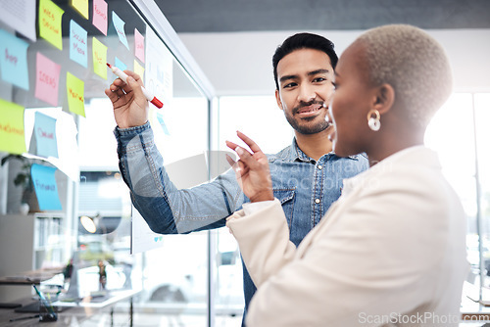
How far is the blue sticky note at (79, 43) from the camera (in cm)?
90.1
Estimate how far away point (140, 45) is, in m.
1.251
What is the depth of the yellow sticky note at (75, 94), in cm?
91.5
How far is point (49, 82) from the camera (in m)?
0.801
